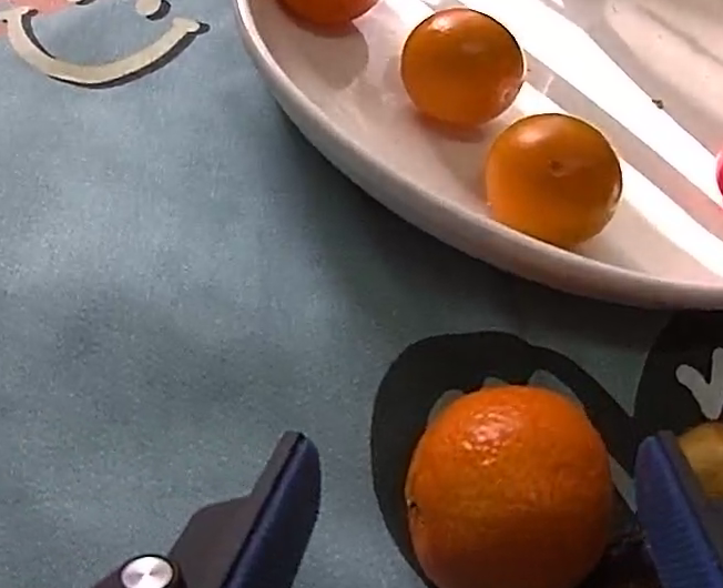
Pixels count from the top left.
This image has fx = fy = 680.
Looking through the camera, the spot at column 631, row 123 is about 9.5 inches away.
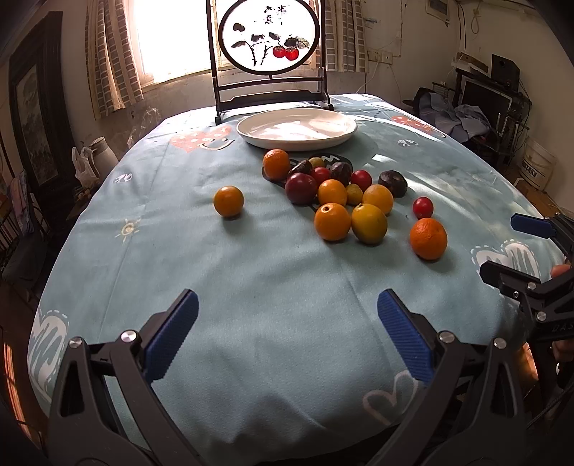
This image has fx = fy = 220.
Looking through the camera, the spot at column 316, row 96 is about 24.7 inches away.
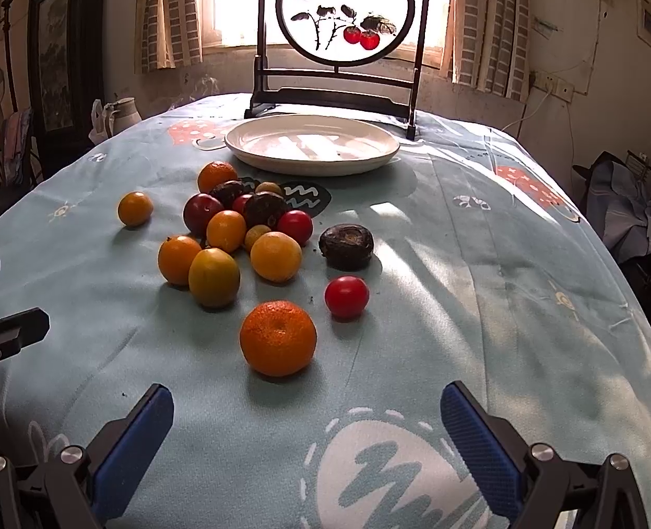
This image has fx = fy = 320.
Looking through the camera, the spot at column 292, row 378 is about 7.0 inches away.
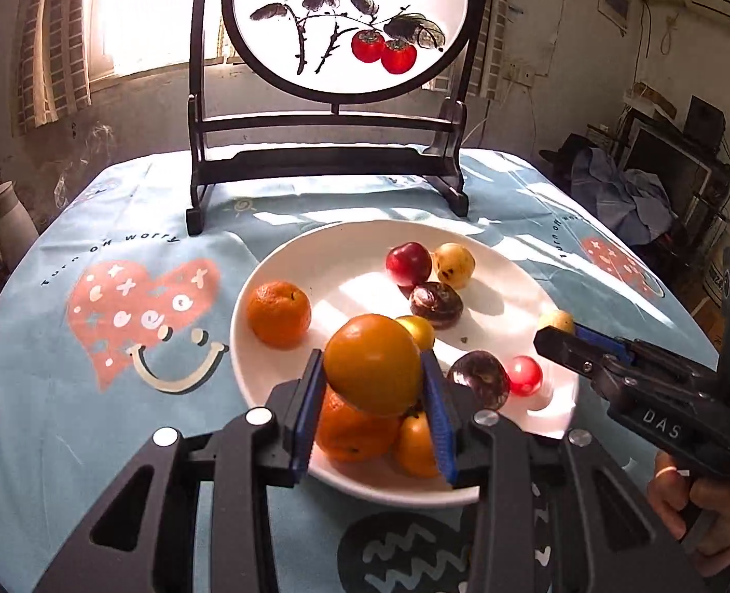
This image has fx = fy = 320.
Looking through the camera, the spot at column 445, row 183 is about 17.0 inches away.
